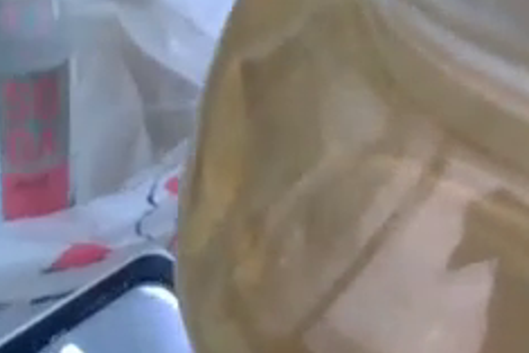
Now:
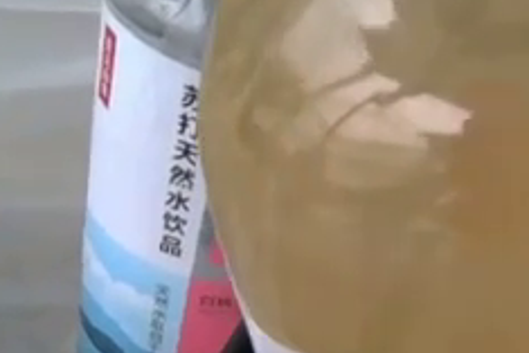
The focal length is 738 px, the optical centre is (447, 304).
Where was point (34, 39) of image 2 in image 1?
out of view
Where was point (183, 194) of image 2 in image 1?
out of view
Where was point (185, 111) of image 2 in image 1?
out of view
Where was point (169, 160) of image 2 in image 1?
out of view
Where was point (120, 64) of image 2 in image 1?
out of view
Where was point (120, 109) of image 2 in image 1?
out of view
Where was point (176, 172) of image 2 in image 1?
out of view
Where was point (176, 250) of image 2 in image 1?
out of view
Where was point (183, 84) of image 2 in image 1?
out of view
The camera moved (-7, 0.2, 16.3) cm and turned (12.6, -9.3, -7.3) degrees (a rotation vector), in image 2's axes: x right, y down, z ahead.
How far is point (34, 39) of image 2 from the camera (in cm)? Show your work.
Same point in image 1: out of view, so can't triangulate
Depth ≈ 24.2 cm
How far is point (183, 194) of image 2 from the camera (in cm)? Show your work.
Same point in image 1: out of view, so can't triangulate
Depth ≈ 15.2 cm
